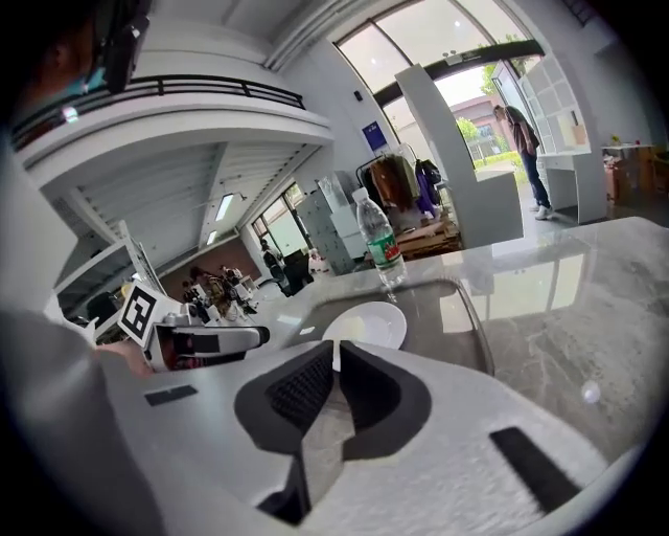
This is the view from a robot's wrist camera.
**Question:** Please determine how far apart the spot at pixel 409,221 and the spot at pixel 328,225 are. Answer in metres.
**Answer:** 1.627

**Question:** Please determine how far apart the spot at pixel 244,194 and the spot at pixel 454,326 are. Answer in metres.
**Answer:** 4.720

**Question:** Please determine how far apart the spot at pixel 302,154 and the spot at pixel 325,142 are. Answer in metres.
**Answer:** 0.638

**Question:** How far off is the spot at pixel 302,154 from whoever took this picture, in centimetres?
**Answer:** 315.3

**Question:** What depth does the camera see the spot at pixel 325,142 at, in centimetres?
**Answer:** 282.6

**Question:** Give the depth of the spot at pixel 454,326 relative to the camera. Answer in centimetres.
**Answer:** 19.0

